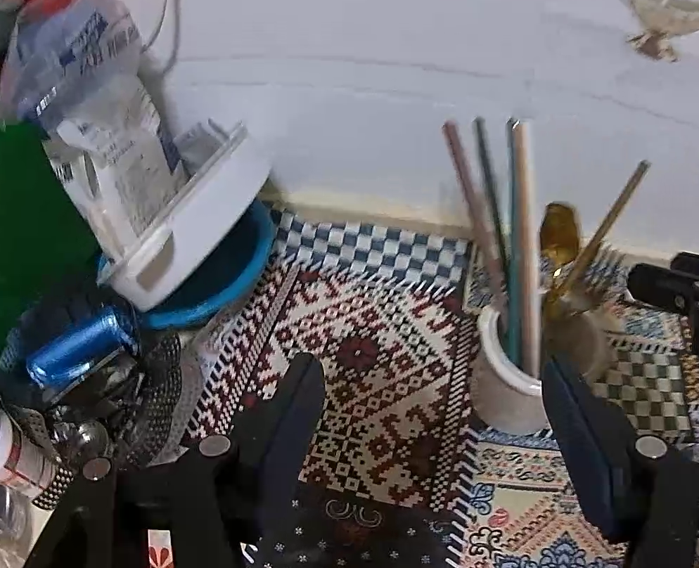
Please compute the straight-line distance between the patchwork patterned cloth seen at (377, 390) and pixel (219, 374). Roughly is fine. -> 143 mm.
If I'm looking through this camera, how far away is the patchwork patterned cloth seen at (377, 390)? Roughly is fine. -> 358 mm.
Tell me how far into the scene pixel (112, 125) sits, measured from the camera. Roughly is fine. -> 276 mm.
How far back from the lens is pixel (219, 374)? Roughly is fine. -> 375 mm.
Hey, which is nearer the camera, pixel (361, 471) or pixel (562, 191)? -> Pixel (361, 471).
